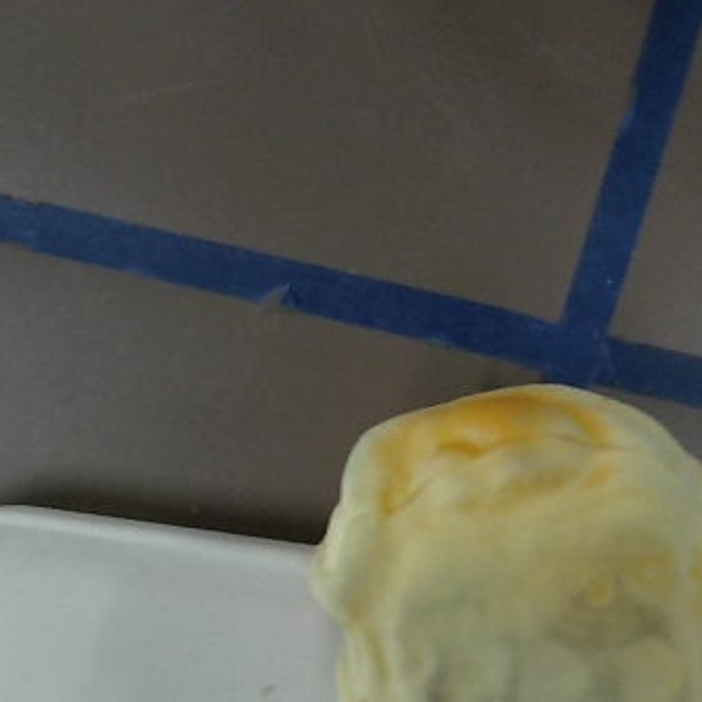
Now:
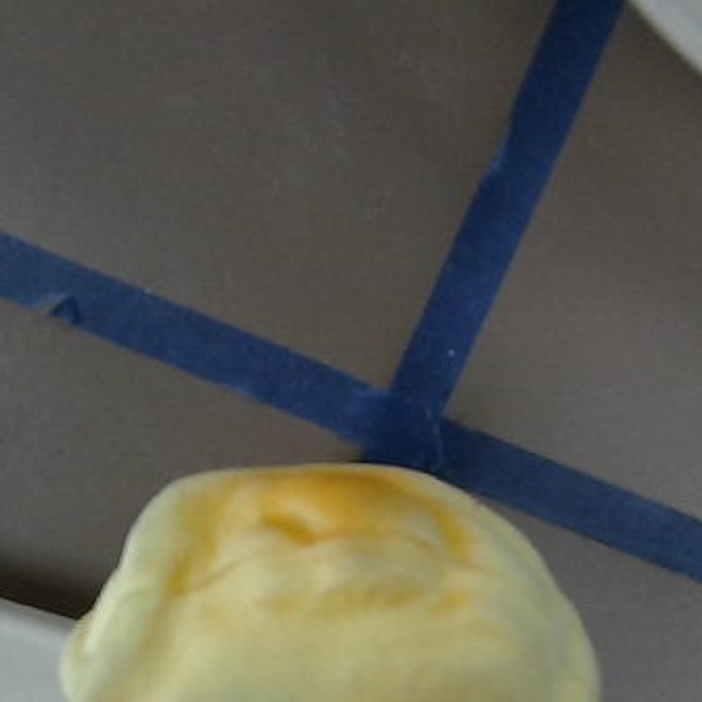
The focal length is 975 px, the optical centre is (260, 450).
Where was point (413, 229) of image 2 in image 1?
[565, 186]
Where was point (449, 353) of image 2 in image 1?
[607, 283]
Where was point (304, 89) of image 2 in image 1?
[461, 87]
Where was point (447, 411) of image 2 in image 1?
[611, 331]
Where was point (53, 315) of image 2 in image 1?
[280, 304]
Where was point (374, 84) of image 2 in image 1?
[518, 74]
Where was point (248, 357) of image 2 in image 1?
[441, 313]
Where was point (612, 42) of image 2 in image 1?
out of view
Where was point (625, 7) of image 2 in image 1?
out of view
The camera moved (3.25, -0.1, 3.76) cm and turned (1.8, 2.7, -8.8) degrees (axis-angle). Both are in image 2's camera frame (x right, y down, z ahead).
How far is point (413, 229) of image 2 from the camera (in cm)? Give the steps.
In image 1: (565, 186)
Lens distortion: small
With the camera's turn undone = (565, 186) rotated by (-1.8, -2.7, 8.8) degrees = (547, 267)
Disparity in x = 547 - 413 = 134 px
Pixels from centre = 547 - 260 = 287 px
Depth = (focal length * move right - pixels from centre * move ahead) / disparity = (975 * 3.25 - 287 * 3.76) / 134 = (3168.75 - 1079.12) / 134 = 2089.63 / 134 = 15.6 cm
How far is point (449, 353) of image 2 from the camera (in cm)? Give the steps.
In image 1: (607, 283)
Lens distortion: small
With the camera's turn undone = (607, 283) rotated by (-1.8, -2.7, 8.8) degrees = (574, 367)
Disparity in x = 574 - 449 = 125 px
Pixels from centre = 574 - 260 = 314 px
Depth = (focal length * move right - pixels from centre * move ahead) / disparity = (975 * 3.25 - 314 * 3.76) / 125 = (3168.75 - 1180.64) / 125 = 1988.11 / 125 = 15.9 cm
